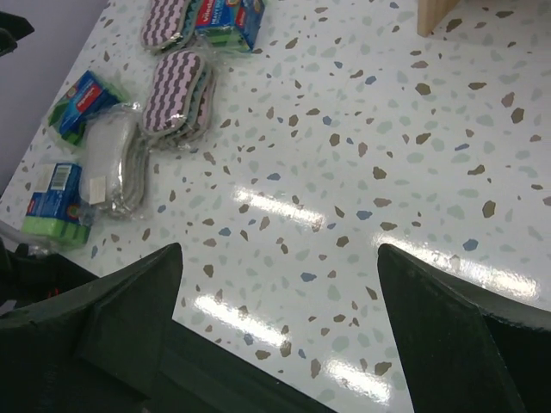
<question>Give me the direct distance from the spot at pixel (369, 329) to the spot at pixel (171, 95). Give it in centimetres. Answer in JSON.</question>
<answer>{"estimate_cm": 42.2}</answer>
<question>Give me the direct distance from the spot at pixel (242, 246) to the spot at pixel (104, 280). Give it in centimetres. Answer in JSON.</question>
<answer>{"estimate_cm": 35.8}</answer>
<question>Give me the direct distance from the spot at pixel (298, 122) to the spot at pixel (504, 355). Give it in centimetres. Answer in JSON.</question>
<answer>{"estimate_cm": 44.7}</answer>
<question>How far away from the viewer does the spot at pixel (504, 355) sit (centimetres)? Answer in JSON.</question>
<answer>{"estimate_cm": 6.5}</answer>
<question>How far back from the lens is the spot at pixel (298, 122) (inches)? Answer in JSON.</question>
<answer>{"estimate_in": 19.0}</answer>
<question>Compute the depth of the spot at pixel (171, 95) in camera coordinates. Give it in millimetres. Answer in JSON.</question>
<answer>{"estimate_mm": 502}</answer>
